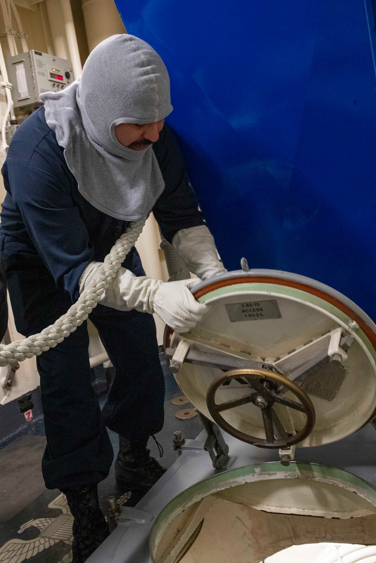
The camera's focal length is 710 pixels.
What is the true 3D distance from the electronic control panel @ (37, 76) to the white label plate @ (253, 310)? No need to be exact.
6 ft

closer one? the electronic control panel / the white label plate @ (253, 310)
the white label plate

Hey, which is nearer the camera, the gray flash hood or the black boot @ (136, 467)?
the gray flash hood

